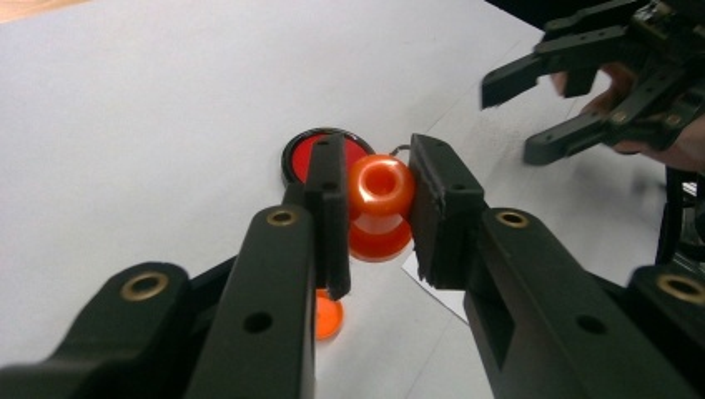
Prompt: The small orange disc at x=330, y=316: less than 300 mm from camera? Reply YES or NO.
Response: YES

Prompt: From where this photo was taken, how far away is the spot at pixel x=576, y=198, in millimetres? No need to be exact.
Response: 297 mm

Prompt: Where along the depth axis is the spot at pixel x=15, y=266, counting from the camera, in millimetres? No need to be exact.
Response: 177 mm

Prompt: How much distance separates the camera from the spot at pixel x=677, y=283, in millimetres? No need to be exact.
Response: 62 mm

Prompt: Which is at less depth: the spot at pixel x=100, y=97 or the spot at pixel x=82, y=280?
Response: the spot at pixel x=82, y=280

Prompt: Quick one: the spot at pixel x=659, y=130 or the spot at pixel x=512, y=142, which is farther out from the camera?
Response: the spot at pixel x=512, y=142

